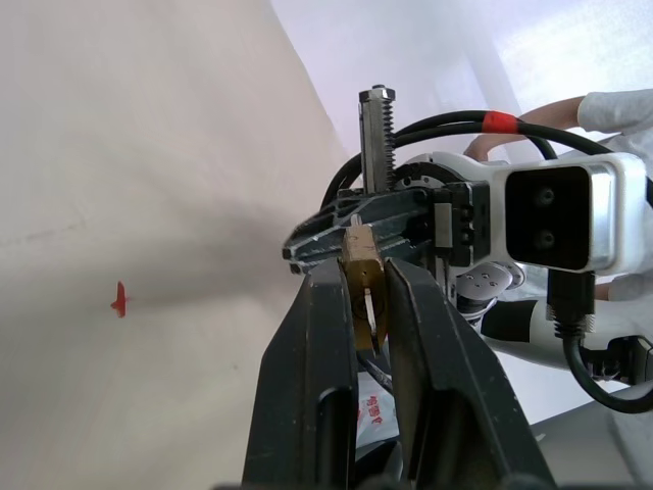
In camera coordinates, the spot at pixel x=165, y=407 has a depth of 6.5 inches.
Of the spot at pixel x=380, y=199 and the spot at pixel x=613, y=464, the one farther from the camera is the spot at pixel x=613, y=464.
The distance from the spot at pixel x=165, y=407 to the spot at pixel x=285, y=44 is 23.0 inches.
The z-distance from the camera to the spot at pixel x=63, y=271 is 5.9 inches.
